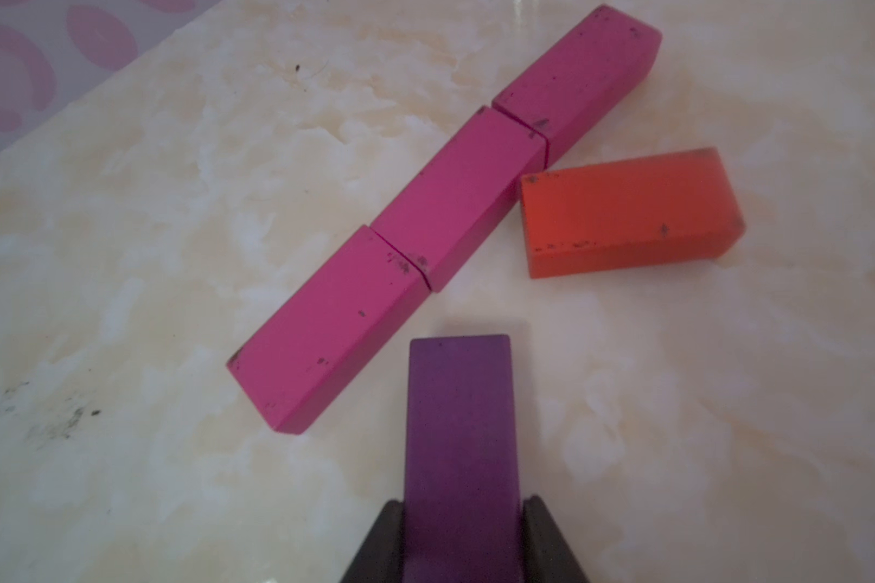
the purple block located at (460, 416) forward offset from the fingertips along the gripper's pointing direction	11 millimetres
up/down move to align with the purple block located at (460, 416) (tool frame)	up 23 millimetres
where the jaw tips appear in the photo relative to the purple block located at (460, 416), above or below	below
